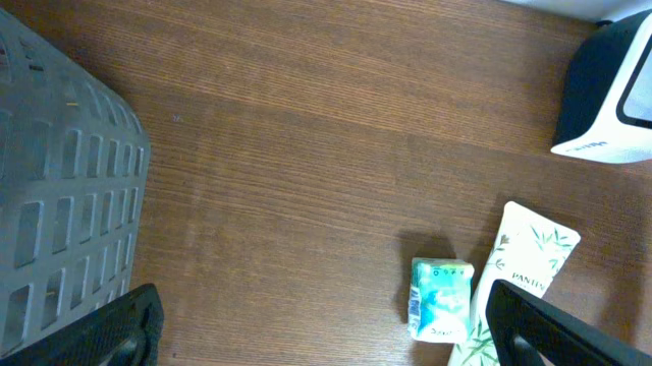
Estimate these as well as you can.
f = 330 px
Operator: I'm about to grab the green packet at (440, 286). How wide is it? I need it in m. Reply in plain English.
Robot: Probably around 0.052 meters.
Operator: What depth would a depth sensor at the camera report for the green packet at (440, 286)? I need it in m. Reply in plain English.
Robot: Looks like 0.299 meters.
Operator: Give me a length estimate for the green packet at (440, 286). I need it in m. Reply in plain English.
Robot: Probably 0.076 meters.
